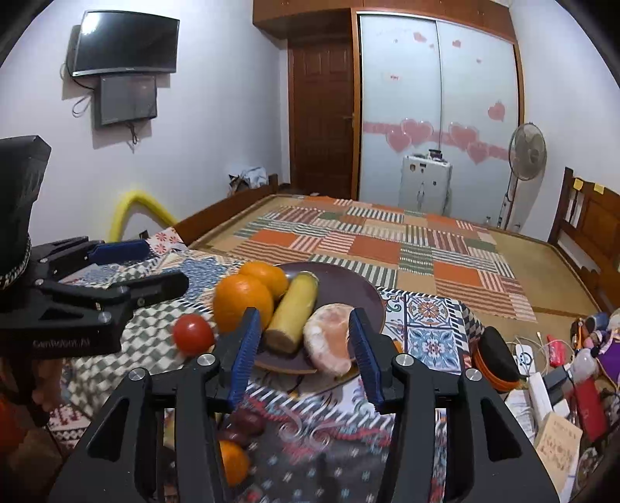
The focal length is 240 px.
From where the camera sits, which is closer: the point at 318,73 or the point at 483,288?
the point at 483,288

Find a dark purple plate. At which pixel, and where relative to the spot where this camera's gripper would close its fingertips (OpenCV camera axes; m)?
(345, 284), offset (0.056, 0.001, 0.186)

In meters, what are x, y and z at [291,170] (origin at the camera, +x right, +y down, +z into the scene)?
(-0.144, -1.085, 2.849)

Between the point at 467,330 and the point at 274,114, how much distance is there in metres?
2.79

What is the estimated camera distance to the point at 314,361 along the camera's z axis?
7.61 inches

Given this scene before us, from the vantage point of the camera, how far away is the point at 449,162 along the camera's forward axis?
162.6 cm

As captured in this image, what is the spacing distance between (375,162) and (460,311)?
6.266 ft

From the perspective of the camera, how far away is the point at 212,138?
1630 millimetres

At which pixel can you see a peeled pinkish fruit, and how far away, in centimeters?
(329, 341), 20.5 centimeters

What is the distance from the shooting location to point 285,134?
263.9 centimetres

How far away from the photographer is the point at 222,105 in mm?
1606

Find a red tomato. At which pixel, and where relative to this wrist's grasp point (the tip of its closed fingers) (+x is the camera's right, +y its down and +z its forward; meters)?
(193, 335), offset (-0.110, 0.041, 0.083)

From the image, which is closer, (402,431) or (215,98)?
(402,431)

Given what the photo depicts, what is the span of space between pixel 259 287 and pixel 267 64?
9.131 ft

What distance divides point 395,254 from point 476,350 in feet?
1.64

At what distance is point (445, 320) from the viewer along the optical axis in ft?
0.88

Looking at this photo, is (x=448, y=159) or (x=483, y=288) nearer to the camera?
(x=483, y=288)

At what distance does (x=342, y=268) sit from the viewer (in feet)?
1.11

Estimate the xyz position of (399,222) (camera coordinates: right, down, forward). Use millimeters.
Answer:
(457, -163, 1060)

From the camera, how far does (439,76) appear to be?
1.30 m
